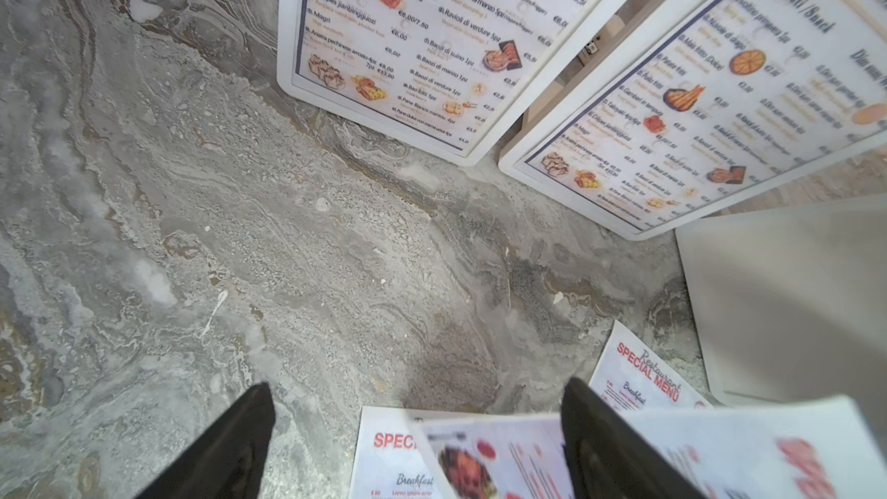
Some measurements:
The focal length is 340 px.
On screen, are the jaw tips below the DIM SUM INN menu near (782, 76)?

yes

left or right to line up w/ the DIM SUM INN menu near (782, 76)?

right

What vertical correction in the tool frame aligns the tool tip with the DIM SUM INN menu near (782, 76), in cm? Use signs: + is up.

6.1

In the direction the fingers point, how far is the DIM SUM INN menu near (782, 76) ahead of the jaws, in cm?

13.5

